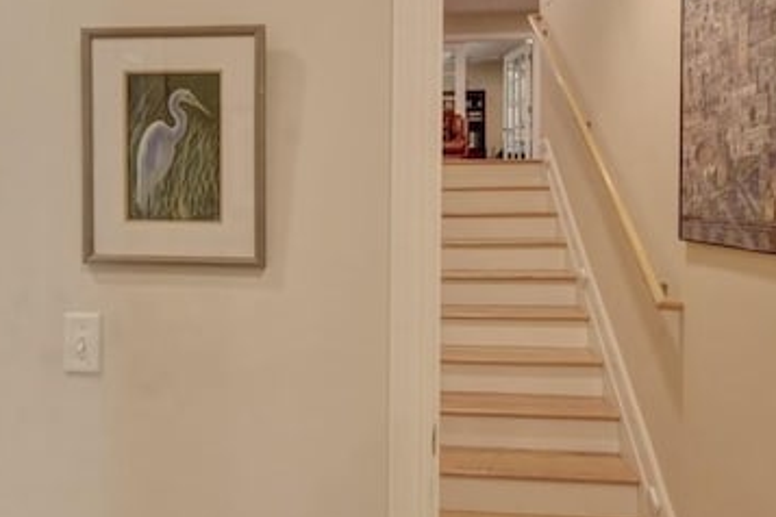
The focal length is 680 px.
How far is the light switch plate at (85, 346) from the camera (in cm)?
137.4
